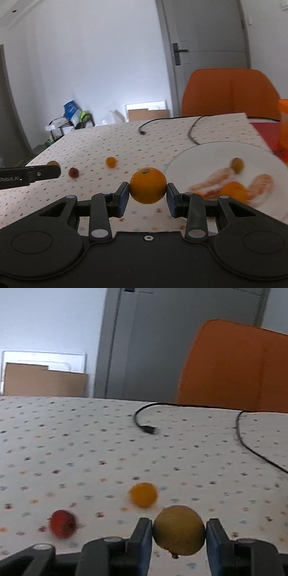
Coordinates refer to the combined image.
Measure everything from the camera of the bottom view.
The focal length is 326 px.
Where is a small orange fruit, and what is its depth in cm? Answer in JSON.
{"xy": [143, 493], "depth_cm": 31.3}
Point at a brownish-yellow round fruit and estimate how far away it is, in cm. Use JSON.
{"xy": [178, 529], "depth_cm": 14.3}
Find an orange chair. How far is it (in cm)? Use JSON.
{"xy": [260, 372], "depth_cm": 82.9}
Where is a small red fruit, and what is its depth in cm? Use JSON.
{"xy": [63, 523], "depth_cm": 24.9}
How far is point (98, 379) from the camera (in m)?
1.69
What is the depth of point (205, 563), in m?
0.27
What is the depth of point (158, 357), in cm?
171.2
